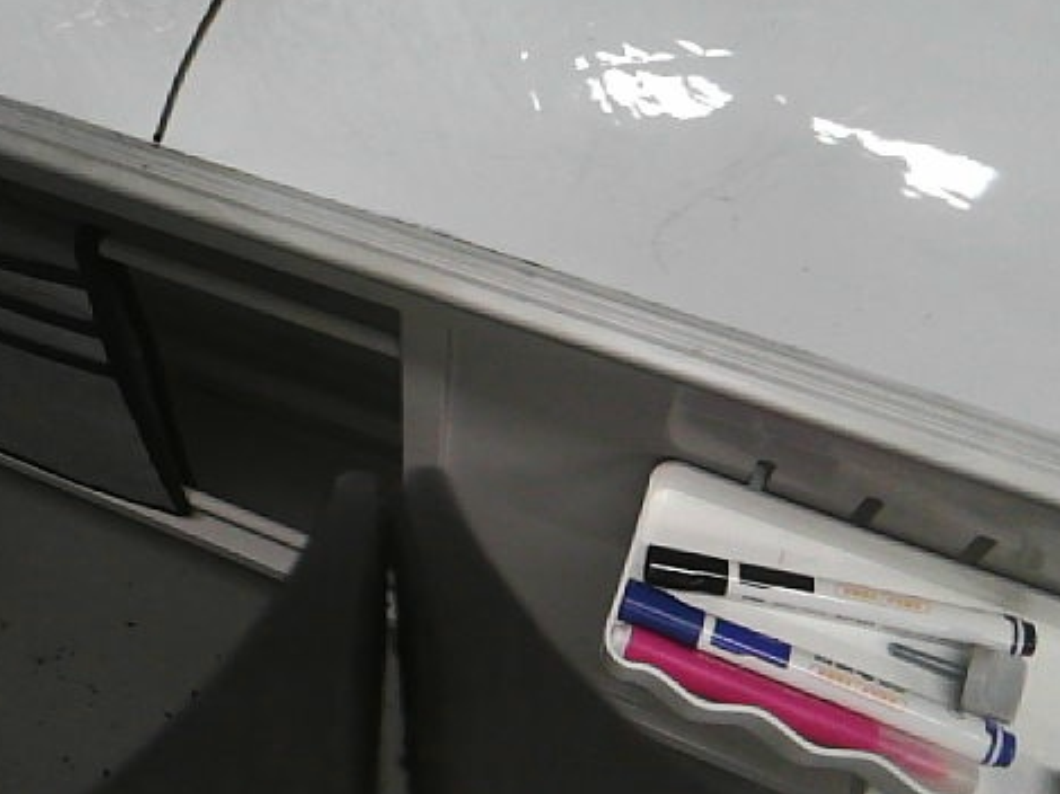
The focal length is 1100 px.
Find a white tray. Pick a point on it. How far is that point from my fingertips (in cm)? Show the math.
Where the fingertips would meet: at (396, 551), depth ≈ 11.7 cm
White tray: at (686, 490), depth ≈ 44.6 cm
Ahead = object depth − fingertip depth = 44.6 − 11.7 = 32.9 cm
Right of the fingertips ≈ 11.9 cm
Down from the fingertips ≈ 6.4 cm
Straight-line distance = √(ahead² + right² + down²) = √(32.9² + 11.9² + 6.4²) = 35.6 cm
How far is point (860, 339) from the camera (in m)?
0.311
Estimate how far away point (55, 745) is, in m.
1.050
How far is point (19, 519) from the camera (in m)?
1.191
